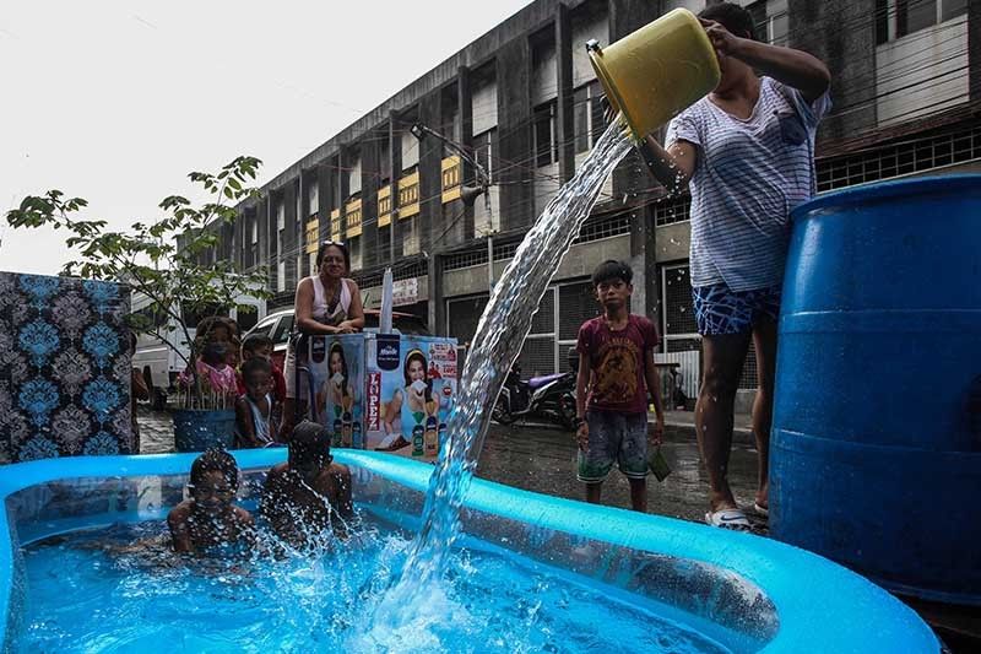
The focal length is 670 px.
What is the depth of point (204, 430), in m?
4.105
